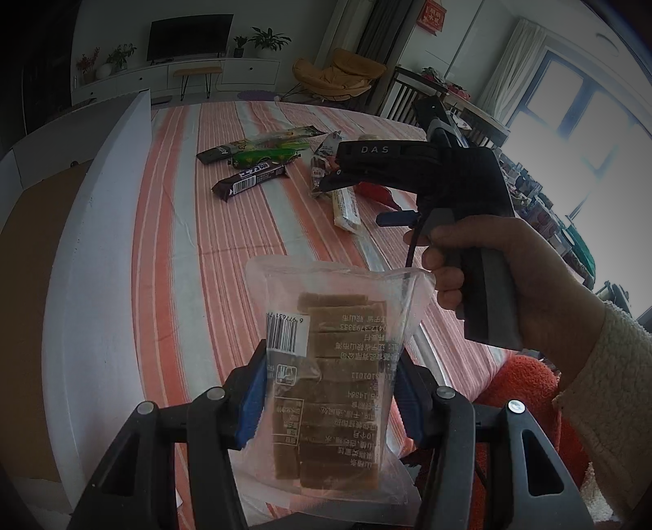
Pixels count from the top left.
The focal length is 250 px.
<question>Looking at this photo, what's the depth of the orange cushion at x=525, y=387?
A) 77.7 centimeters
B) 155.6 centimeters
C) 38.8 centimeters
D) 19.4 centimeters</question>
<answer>D)</answer>
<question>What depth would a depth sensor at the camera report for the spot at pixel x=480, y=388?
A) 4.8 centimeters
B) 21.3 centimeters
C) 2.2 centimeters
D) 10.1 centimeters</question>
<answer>B)</answer>
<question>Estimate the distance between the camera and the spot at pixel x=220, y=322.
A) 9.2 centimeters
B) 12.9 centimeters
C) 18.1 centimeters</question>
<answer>C)</answer>
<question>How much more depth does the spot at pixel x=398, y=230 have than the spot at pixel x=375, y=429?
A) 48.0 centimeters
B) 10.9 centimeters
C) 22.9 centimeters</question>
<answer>C)</answer>
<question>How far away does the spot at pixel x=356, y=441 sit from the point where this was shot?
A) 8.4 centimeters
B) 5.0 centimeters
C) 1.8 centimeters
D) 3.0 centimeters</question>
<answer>A)</answer>
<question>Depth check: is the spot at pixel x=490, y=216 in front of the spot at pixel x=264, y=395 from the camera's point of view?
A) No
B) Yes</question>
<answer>A)</answer>
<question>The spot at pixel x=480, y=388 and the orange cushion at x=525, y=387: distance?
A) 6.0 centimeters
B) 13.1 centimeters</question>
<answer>A)</answer>
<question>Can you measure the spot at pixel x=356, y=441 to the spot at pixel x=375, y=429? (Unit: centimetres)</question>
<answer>0.9 centimeters</answer>
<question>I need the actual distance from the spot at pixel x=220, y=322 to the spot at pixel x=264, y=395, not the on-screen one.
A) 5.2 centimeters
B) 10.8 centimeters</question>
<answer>B)</answer>
